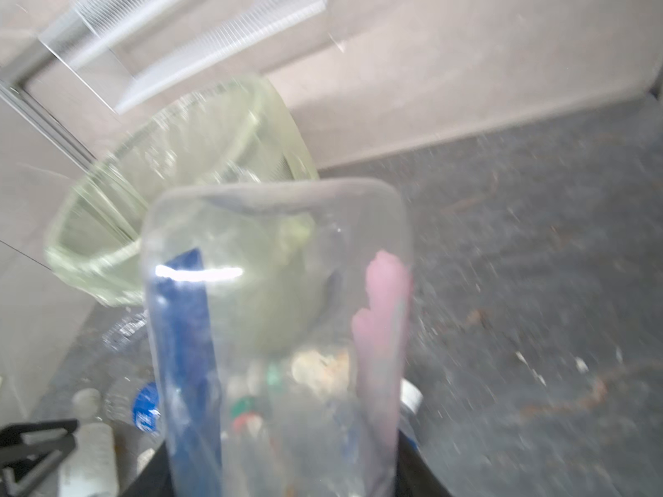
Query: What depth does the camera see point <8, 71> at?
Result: It's about 0.514m away.
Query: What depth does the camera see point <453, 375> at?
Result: It's about 0.345m away.
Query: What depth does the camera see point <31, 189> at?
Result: It's about 0.587m away.
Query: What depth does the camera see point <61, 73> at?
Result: It's about 0.533m away.
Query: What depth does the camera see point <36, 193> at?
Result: It's about 0.598m away.
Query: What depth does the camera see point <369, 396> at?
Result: It's about 0.063m away.
